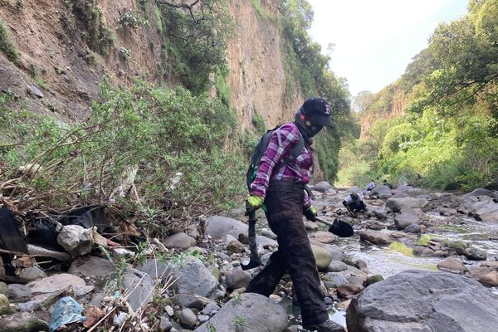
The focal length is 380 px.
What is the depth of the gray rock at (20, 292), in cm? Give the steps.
Opposite edges: (8, 292), (31, 292)
Actual size ≈ 16.6 cm
Apparent size = 31 - 8 = 23 px
Depth = focal length · actual size / apparent size = 380 · 16.6 / 23 = 274.3 cm
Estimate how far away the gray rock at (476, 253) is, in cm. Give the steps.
Opposite edges: (463, 252), (487, 256)
Actual size ≈ 34.0 cm
Apparent size = √((487 - 463)² + (256 - 252)²) = 24 px
Depth = focal length · actual size / apparent size = 380 · 34.0 / 24 = 538.3 cm
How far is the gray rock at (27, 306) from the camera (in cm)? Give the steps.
Opposite edges: (16, 308), (39, 304)
Actual size ≈ 16.0 cm
Apparent size = √((39 - 16)² + (308 - 304)²) = 23 px
Depth = focal length · actual size / apparent size = 380 · 16.0 / 23 = 264.3 cm
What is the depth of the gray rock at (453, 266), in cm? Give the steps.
Opposite edges: (437, 263), (466, 269)
Actual size ≈ 36.9 cm
Apparent size = √((466 - 437)² + (269 - 263)²) = 30 px
Depth = focal length · actual size / apparent size = 380 · 36.9 / 30 = 467.4 cm
